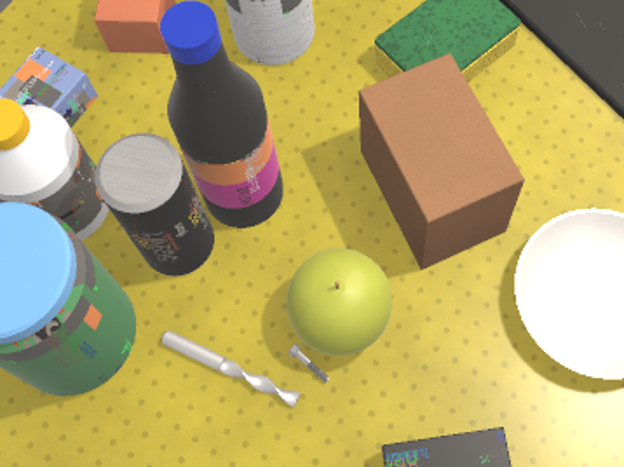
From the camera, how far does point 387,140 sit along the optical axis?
605 millimetres

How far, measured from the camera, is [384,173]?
656 mm

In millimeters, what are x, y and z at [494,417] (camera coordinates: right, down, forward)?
(123, 123, 639)

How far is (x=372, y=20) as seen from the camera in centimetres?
75.2

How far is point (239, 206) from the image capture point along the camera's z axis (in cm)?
65.6

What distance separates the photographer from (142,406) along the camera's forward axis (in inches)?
25.88

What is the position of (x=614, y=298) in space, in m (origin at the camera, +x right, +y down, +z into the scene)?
(0.214, 0.046, 0.656)

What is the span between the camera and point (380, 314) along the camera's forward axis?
2.022 ft

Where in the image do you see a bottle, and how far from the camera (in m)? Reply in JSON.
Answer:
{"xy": [37, 162], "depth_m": 0.603}

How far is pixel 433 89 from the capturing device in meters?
0.616

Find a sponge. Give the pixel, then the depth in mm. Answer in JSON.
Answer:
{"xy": [450, 30], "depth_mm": 702}

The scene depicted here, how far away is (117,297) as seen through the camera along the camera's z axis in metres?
0.625

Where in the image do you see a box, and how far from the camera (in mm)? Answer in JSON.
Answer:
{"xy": [438, 161], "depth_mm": 598}

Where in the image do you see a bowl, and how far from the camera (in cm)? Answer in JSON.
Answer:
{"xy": [602, 293], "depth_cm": 65.8}
